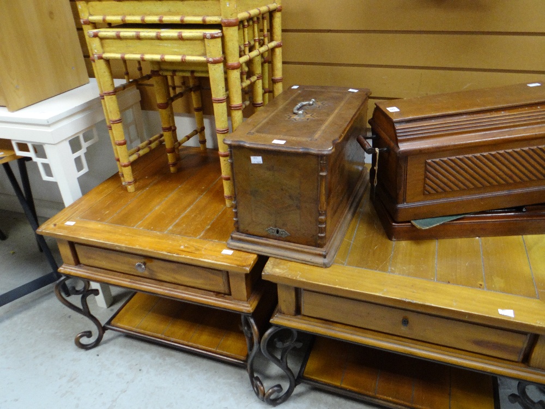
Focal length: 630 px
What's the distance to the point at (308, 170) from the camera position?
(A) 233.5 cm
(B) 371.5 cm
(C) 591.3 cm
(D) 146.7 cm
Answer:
(D) 146.7 cm
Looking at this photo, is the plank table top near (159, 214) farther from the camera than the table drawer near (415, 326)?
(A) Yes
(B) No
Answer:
(A) Yes
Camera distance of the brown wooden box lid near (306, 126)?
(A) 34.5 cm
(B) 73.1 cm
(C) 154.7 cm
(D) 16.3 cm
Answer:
(C) 154.7 cm
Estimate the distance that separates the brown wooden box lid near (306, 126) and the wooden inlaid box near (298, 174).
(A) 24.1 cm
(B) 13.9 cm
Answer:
(B) 13.9 cm
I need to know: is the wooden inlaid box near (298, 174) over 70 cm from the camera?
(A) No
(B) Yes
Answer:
(B) Yes
